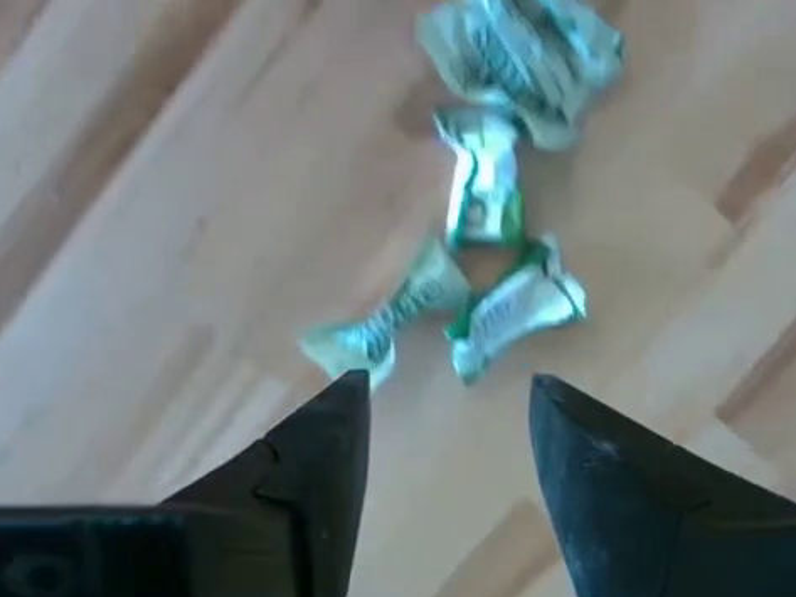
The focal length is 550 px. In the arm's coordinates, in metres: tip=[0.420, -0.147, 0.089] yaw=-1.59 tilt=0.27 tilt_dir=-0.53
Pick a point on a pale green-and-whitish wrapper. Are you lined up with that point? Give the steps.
Pale green-and-whitish wrapper: pixel (345, 347)
Spot straight below the gripper: (406, 335)
Error right in the image ~ -0.022 m
Error up in the image ~ -0.001 m
Image right, in the arm's axes = (cos(yaw), sin(yaw)) = (cos(-1.59), sin(-1.59)) = (-0.019, -1.000)
Image up, in the arm's axes = (-sin(yaw), cos(yaw)) = (1.000, -0.019)
Move = error right * image right + error up * image up = -0.022 * (-0.019, -1.000) + (-0.001) * (1.000, -0.019) = (-0.001, 0.022) m
Target = tip + move = (0.420, -0.147) + (-0.001, 0.022) = (0.419, -0.125) m
Length of the move = sqrt((-0.001)**2 + 0.022**2) = 0.022 m
Lined up (within 0.02 m)? 0.022 >= 0.02, so no
